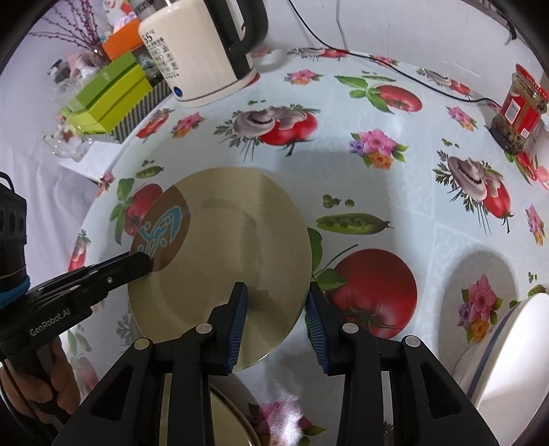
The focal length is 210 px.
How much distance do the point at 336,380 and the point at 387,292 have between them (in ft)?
0.234

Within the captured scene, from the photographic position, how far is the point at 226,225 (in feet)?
0.488

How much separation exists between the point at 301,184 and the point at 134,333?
21.3 cm

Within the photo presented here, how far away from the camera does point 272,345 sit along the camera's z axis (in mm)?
107

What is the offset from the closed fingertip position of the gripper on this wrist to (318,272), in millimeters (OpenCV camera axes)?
(31, -9, 16)

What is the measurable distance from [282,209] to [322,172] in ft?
0.220

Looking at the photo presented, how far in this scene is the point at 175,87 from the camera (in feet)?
0.783

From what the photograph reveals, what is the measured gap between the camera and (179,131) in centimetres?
25.1

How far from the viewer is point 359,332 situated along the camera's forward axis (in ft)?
0.237

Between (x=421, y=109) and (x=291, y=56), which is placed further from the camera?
(x=291, y=56)

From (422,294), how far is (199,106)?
0.358 meters

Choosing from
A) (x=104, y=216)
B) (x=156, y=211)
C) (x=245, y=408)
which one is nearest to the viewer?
(x=245, y=408)

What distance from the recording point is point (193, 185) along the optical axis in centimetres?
15.9

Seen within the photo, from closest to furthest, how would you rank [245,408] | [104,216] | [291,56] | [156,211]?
[245,408], [156,211], [104,216], [291,56]

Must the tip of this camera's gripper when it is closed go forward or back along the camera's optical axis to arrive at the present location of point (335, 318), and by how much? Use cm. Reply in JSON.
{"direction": "back", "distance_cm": 4.5}

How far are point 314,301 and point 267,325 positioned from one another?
0.115ft

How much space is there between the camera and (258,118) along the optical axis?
0.222 m

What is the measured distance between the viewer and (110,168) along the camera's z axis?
11.58 inches

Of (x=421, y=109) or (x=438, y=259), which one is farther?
(x=421, y=109)

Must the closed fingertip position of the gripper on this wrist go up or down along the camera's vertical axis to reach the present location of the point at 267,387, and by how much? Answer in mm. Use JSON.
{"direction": "down", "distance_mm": 73}

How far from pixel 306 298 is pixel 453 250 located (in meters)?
0.130

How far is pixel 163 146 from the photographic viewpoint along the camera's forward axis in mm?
246

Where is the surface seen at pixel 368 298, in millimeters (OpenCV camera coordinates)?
(65, 45, 131)

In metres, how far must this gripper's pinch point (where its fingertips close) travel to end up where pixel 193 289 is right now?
0.060

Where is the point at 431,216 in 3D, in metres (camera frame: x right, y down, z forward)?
(0.131, -0.014, 0.139)

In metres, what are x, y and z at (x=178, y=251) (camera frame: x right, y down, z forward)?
(-0.075, 0.014, 0.153)

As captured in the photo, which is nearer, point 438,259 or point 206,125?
point 438,259
